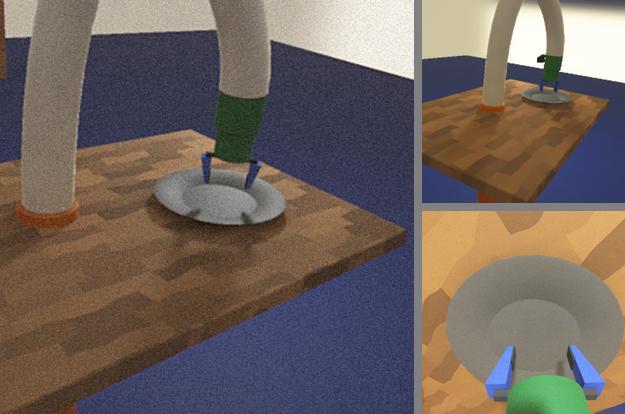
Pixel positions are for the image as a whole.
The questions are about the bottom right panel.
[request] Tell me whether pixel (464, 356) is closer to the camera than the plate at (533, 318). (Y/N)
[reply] N
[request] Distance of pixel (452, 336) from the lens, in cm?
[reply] 16.8 cm
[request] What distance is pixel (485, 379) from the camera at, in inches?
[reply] 8.1 in
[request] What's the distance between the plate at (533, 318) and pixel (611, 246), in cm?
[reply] 10.9 cm
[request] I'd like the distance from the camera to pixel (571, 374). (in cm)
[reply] 18.9 cm
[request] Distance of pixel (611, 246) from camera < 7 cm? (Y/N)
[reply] N
